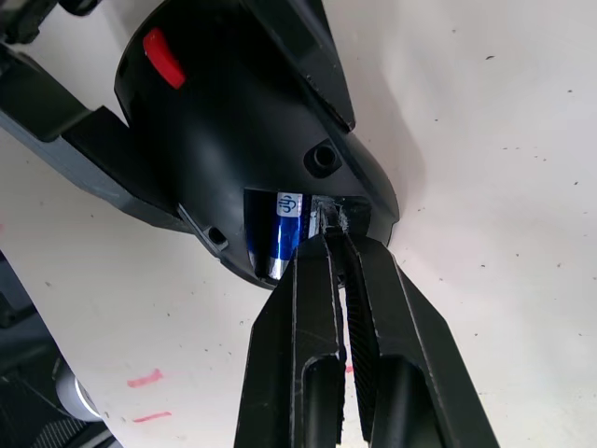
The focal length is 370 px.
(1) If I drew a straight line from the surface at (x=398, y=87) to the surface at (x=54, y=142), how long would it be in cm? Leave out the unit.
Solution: 9.6
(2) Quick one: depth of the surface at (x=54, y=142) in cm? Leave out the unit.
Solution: 9.2
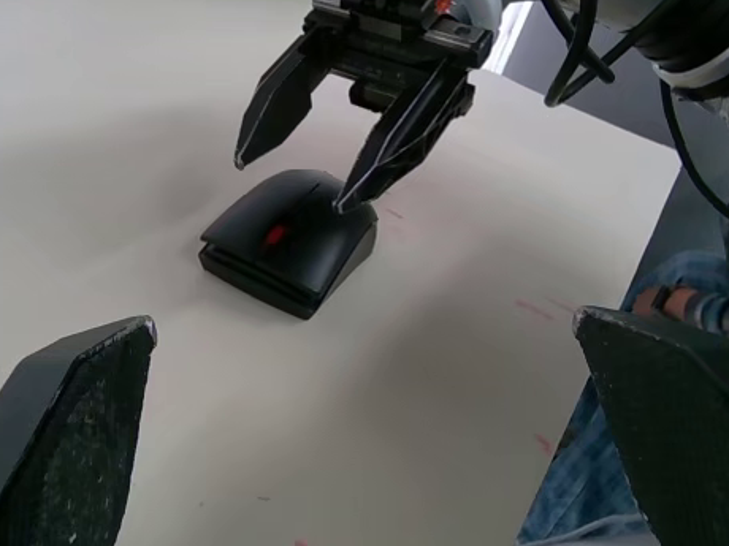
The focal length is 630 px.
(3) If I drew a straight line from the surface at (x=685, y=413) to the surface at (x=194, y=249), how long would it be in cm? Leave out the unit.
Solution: 22.3
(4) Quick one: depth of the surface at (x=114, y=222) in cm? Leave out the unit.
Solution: 26.6
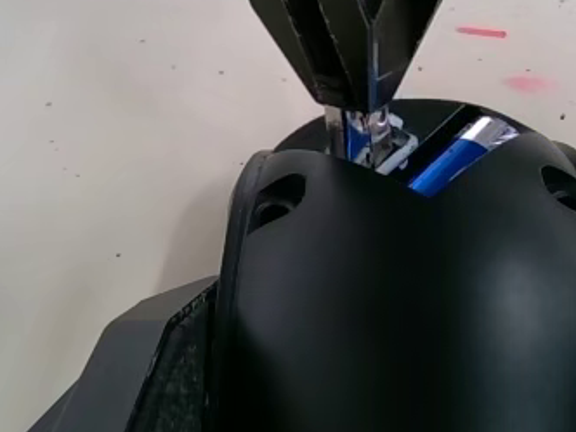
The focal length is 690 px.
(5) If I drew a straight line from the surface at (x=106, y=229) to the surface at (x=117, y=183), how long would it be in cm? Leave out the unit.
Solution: 1.1
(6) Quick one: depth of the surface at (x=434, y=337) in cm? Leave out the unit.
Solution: 7.8
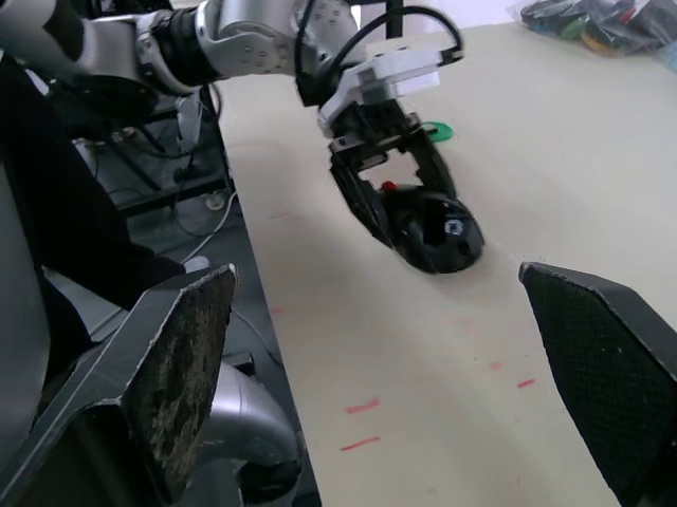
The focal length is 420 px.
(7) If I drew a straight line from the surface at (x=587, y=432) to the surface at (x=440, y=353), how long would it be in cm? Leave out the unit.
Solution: 19.0
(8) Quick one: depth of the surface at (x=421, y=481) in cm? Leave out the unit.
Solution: 20.7
